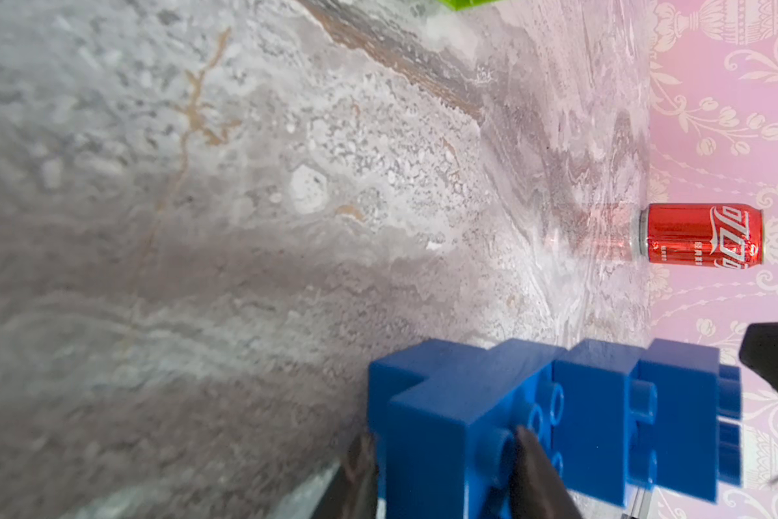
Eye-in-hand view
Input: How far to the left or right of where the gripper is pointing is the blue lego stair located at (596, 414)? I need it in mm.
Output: right by 39 millimetres
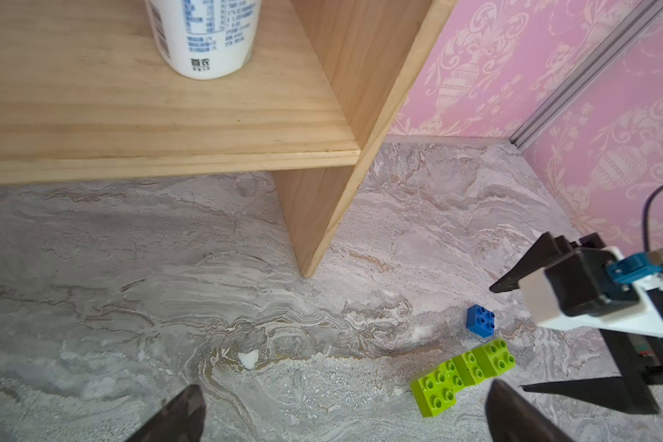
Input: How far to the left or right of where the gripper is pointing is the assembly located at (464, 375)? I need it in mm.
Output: right by 136 millimetres
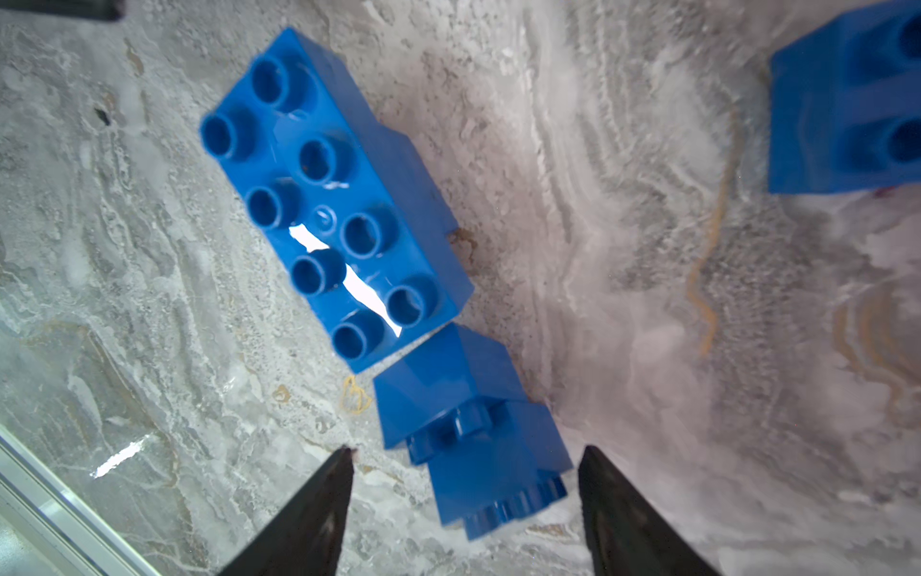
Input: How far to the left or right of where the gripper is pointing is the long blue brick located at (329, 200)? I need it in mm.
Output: left by 29 millimetres
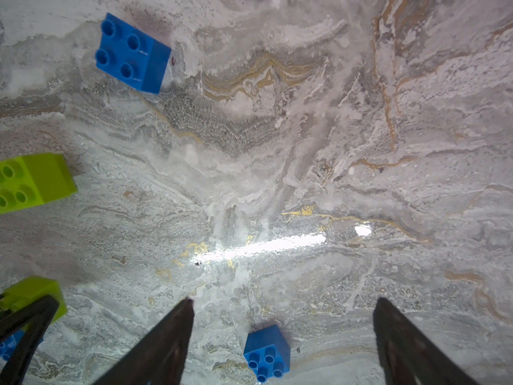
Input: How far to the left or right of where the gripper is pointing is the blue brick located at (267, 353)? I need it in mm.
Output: left by 12 millimetres
